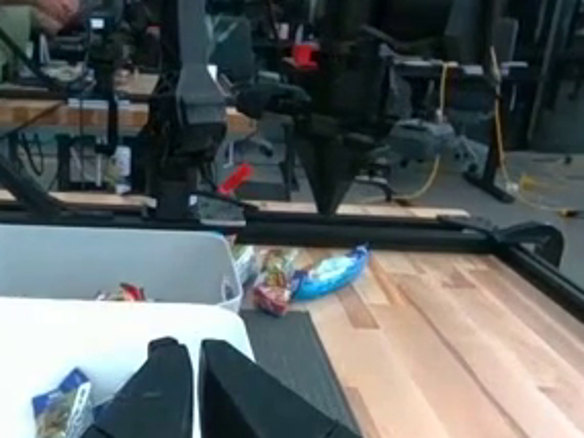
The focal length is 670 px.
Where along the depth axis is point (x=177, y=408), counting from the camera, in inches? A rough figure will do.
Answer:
3 in
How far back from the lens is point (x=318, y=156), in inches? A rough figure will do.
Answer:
23 in
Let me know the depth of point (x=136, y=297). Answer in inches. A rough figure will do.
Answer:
19 in
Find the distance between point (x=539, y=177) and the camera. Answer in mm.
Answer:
4982 mm
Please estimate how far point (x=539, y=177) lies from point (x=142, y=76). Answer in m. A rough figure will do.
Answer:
3.85 m
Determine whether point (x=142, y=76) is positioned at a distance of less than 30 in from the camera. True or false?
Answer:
false
